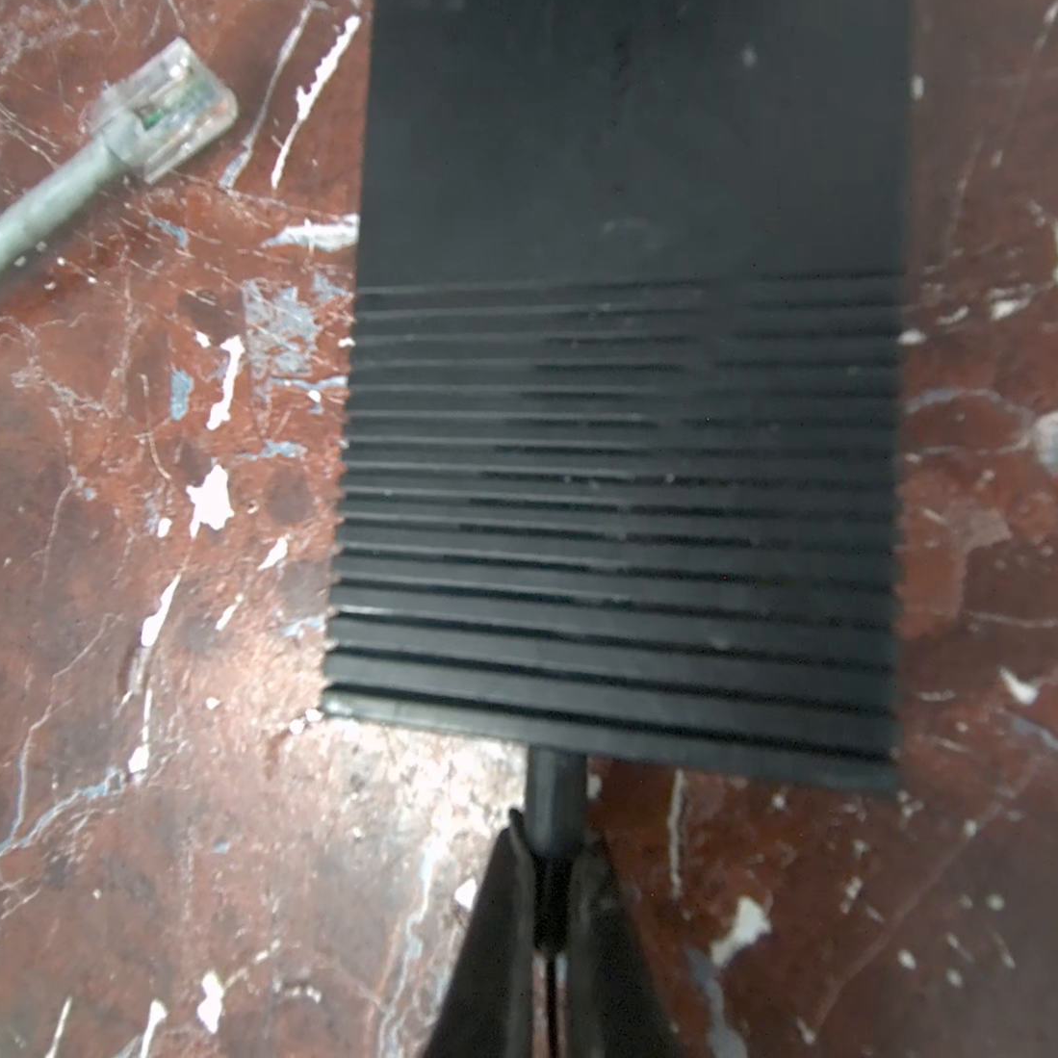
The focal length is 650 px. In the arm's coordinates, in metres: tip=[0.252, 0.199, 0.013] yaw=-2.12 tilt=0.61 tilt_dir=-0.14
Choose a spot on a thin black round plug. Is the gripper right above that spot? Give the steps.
Thin black round plug: at (556, 789)
Spot straight below the gripper: (546, 838)
Offset right in the image ≈ 0.005 m
Offset up in the image ≈ 0.013 m
Image right, in the arm's axes = (cos(yaw), sin(yaw)) = (cos(-2.12), sin(-2.12)) = (-0.522, -0.853)
Image up, in the arm's axes = (-sin(yaw), cos(yaw)) = (0.853, -0.522)
Move = offset right * image right + offset up * image up = 0.005 * (-0.522, -0.853) + 0.013 * (0.853, -0.522) = (0.008, -0.011) m
New position = tip + move = (0.252, 0.199) + (0.008, -0.011) = (0.260, 0.188) m
Distance to move = sqrt(0.008^2 + (-0.011)^2) = 0.014 m
Lined up (within 0.02 m)? 0.014 < 0.02, so yes
